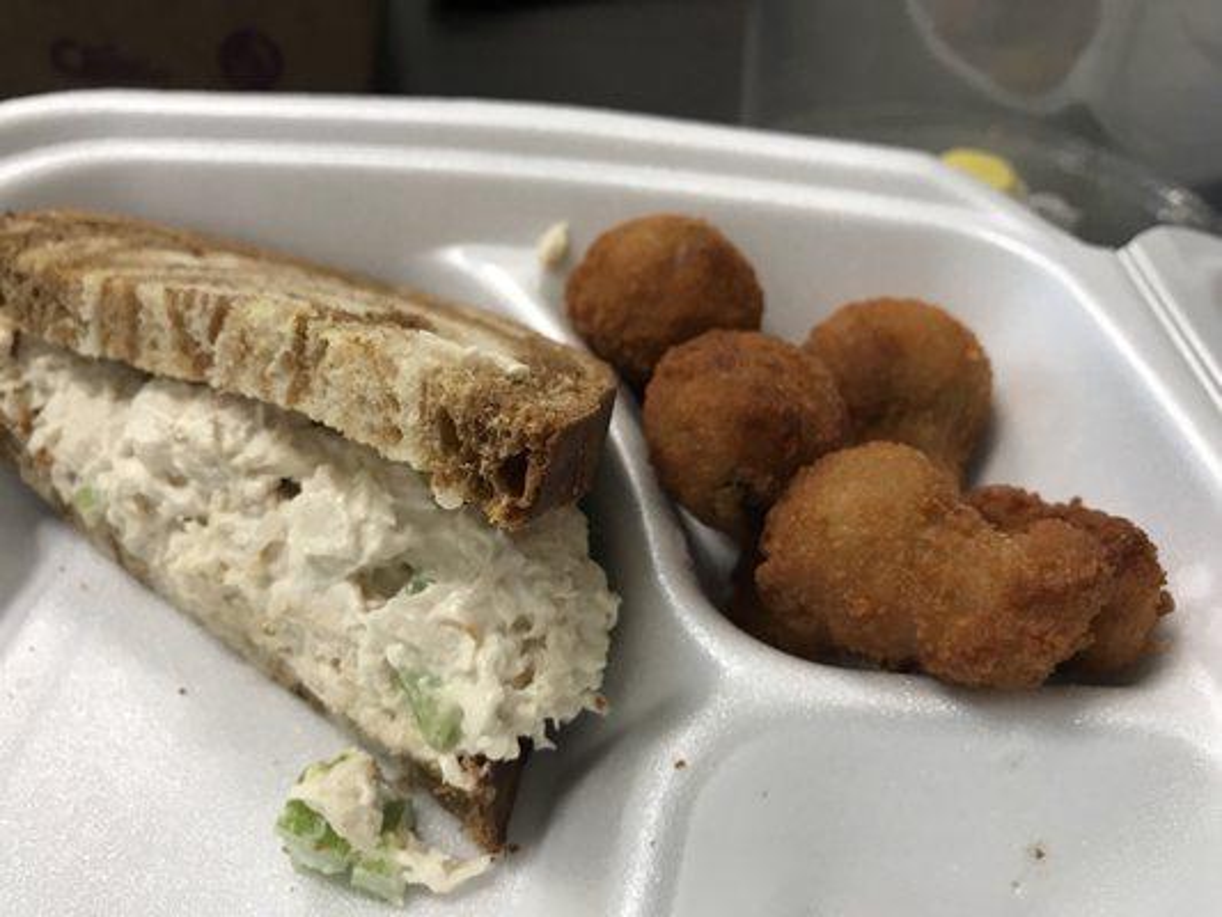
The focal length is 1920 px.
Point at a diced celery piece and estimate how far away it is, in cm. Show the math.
Pixel: (432, 709)
Opposite edges: (404, 668), (452, 748)
Size in the image = √((452 - 404)² + (748 - 668)²) = 93 px
Actual size ≈ 1.3 cm
Distance from the camera = focal length × actual size / size in the image = 1920 × 1.3 / 93 = 26.8 cm
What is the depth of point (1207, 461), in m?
0.279
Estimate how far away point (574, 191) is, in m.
0.328
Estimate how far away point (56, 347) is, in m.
0.307
